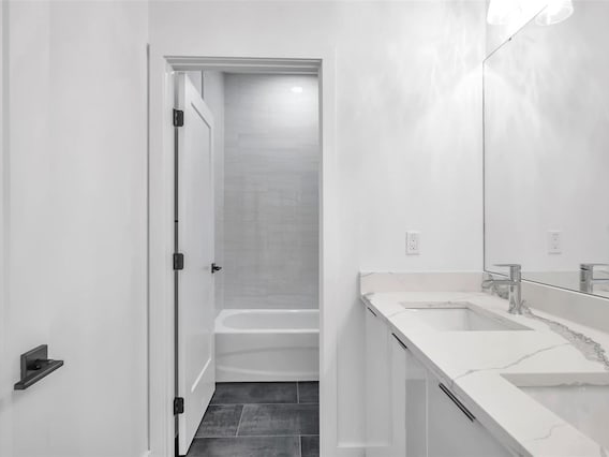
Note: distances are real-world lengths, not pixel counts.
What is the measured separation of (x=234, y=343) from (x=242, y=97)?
227 cm

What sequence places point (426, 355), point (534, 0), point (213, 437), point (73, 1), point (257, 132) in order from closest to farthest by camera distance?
point (426, 355) → point (73, 1) → point (534, 0) → point (213, 437) → point (257, 132)

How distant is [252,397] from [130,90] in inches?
81.7

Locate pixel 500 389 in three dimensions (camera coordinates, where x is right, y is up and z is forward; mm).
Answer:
(401, -331, 760)

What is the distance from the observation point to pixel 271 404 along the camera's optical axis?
2473 mm

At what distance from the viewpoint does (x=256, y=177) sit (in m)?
3.56

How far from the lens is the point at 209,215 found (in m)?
2.53

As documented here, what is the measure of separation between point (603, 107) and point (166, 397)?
2.13m

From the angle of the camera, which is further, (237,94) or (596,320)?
(237,94)

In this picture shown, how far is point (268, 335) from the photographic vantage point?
2.85 metres

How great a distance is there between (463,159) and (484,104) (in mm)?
294

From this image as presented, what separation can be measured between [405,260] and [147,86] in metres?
1.54

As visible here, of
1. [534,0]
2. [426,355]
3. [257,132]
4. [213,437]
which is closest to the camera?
[426,355]

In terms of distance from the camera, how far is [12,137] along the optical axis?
85 cm

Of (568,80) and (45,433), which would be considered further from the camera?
(568,80)

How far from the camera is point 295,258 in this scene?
3.58 m

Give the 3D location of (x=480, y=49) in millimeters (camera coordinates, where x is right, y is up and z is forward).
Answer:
(904, 915, 1899)

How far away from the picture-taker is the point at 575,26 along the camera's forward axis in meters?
1.35

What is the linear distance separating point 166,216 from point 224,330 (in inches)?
54.5

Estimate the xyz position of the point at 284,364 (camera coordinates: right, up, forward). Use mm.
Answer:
(-154, -1049, 2856)

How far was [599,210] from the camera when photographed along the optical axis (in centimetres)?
123

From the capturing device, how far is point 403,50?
1880 mm

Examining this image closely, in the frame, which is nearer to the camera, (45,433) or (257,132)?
(45,433)
